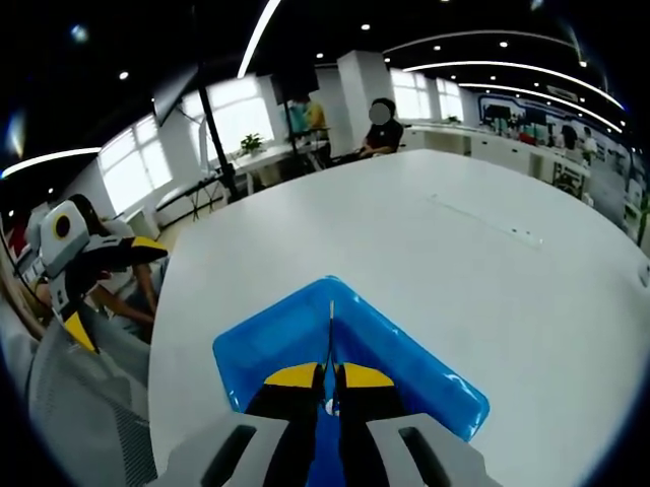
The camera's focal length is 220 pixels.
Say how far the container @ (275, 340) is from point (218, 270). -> It's about 0.214 metres.
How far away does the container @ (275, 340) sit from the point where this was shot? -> Depth: 0.181 metres.
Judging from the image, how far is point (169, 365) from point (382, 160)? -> ~0.880 metres
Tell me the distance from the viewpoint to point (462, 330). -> Its depth is about 0.170 metres.
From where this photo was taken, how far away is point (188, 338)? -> Its depth is about 0.219 metres.
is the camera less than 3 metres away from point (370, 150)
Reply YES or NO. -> YES
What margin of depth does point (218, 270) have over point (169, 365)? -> by 0.150 metres
